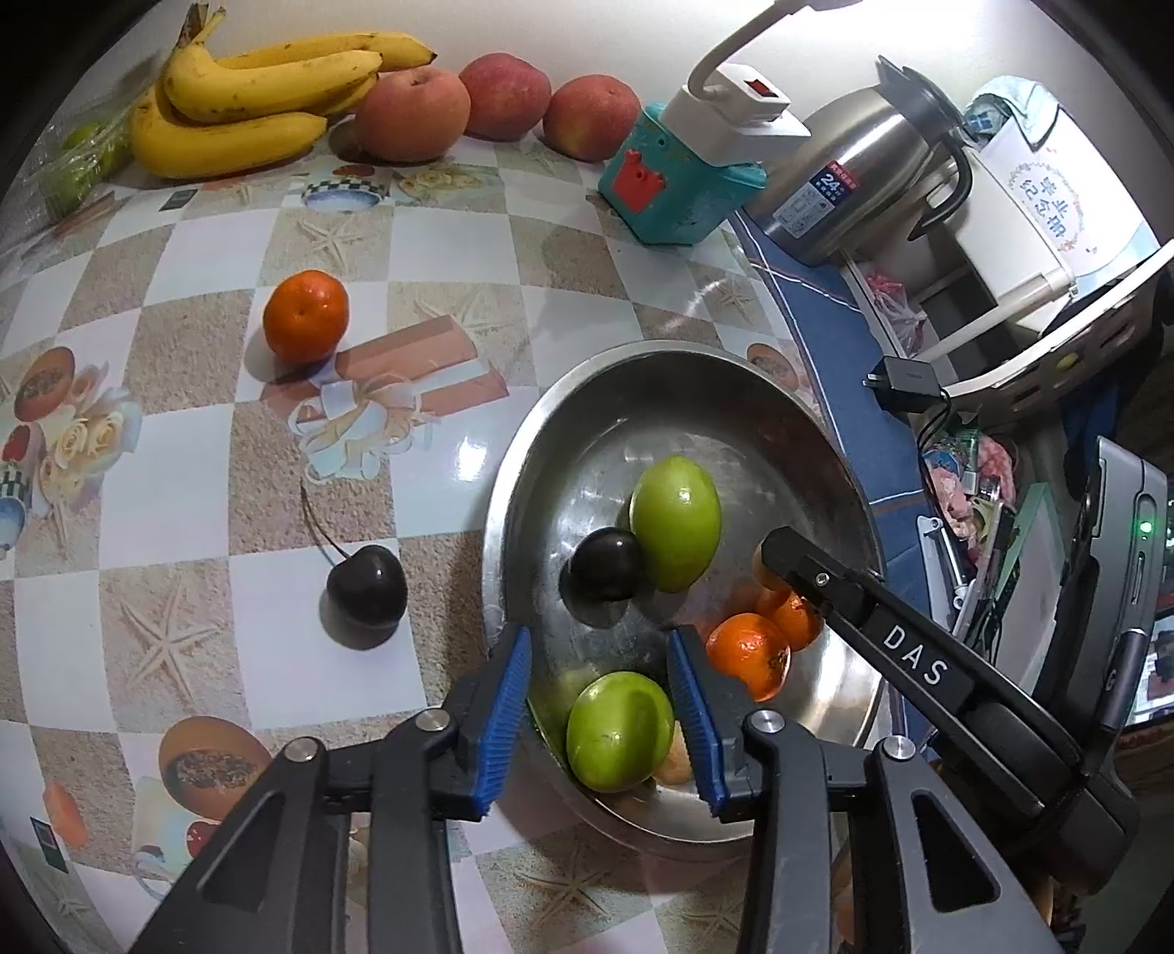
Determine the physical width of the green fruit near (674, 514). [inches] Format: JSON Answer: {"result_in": 1.4}
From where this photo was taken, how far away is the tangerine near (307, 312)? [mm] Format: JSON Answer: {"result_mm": 129}
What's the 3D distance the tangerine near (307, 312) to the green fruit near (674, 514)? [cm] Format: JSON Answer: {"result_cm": 16.0}
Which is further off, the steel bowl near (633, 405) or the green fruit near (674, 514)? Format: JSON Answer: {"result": "steel bowl"}
